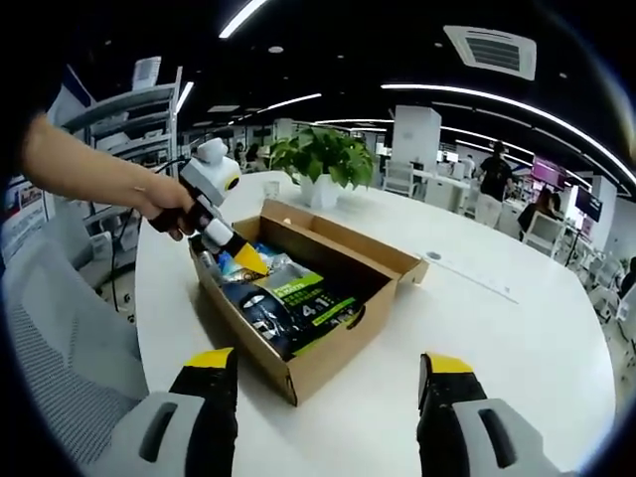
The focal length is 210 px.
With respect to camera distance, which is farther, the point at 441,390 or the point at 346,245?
the point at 346,245

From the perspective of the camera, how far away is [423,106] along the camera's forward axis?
392.6cm

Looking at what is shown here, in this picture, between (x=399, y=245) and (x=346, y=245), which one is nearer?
(x=346, y=245)

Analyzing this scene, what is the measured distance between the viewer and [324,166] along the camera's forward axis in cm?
62.9

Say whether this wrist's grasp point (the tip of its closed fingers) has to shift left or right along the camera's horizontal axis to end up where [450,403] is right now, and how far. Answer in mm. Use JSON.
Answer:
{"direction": "right", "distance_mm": 34}

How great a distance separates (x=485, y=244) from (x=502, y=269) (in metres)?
0.171

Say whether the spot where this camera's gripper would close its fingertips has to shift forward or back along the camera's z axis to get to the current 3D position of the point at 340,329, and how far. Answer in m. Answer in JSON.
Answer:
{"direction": "forward", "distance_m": 0.035}

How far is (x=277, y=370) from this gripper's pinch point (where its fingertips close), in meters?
0.068

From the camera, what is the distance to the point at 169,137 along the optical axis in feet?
4.302

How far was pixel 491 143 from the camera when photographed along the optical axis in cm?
405.5

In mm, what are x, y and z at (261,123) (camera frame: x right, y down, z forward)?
(-1996, -4029, 5286)

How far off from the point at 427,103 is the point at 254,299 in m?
5.885

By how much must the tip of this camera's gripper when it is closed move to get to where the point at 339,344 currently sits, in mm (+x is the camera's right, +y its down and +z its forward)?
(-1, 23, 46)

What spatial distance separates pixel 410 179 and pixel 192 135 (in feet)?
19.260

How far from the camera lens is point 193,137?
4457 millimetres

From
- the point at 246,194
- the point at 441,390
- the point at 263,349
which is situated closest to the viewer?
the point at 441,390

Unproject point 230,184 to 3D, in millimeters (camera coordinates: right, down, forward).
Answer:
(-133, -98, 255)

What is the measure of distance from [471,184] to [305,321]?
305.9cm

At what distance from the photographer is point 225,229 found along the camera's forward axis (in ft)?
0.750

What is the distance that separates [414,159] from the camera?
4.634 m

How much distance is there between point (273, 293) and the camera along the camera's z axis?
226mm

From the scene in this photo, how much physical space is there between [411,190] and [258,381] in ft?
10.751

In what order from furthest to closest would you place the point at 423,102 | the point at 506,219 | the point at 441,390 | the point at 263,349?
the point at 423,102 → the point at 506,219 → the point at 263,349 → the point at 441,390

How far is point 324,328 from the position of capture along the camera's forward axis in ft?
0.635

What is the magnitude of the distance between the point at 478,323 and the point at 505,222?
281.6 centimetres

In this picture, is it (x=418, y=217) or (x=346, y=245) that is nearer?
(x=346, y=245)

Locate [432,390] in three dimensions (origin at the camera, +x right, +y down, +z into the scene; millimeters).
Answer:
(43, 55, 65)
